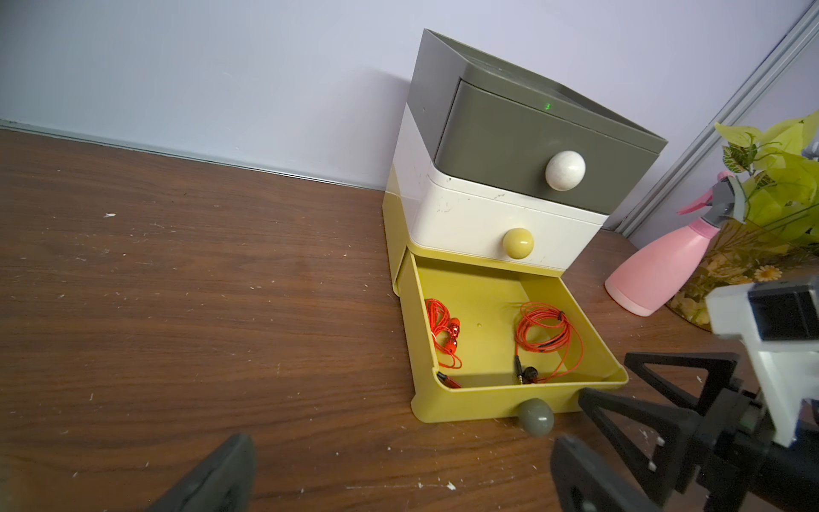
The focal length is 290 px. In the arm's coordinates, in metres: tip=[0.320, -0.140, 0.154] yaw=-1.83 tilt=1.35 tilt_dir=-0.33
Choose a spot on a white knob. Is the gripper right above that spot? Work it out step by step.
White knob: pixel (567, 164)
Spot straight below the gripper: below the picture
Offset right in the picture: about 0.116 m
Offset up in the picture: about 0.189 m
Picture right, in the arm's axes = (cos(yaw), sin(yaw)) = (cos(-1.83), sin(-1.83)) = (-0.256, -0.967)
Picture up, in the arm's axes = (-sin(yaw), cos(yaw)) = (0.967, -0.256)
Move = offset right * picture right + offset up * picture up = 0.116 * (-0.256, -0.967) + 0.189 * (0.967, -0.256) = (0.153, -0.161) m
Goal = tip + move = (0.320, -0.140) + (0.153, -0.161) = (0.473, -0.301) m
Length of the move = sqrt(0.153^2 + (-0.161)^2) = 0.222 m
Lined up (within 0.02 m)? 0.222 >= 0.02, so no
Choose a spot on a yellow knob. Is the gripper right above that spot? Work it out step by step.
Yellow knob: pixel (518, 240)
Spot straight below the gripper: below the picture
Offset right in the picture: about 0.116 m
Offset up in the picture: about 0.193 m
Picture right, in the arm's axes = (cos(yaw), sin(yaw)) = (cos(-1.83), sin(-1.83)) = (-0.256, -0.967)
Picture up, in the arm's axes = (-sin(yaw), cos(yaw)) = (0.967, -0.256)
Move = offset right * picture right + offset up * picture up = 0.116 * (-0.256, -0.967) + 0.193 * (0.967, -0.256) = (0.157, -0.162) m
Goal = tip + move = (0.320, -0.140) + (0.157, -0.162) = (0.477, -0.302) m
Length of the move = sqrt(0.157^2 + (-0.162)^2) = 0.226 m
Lined up (within 0.02 m)? 0.226 >= 0.02, so no
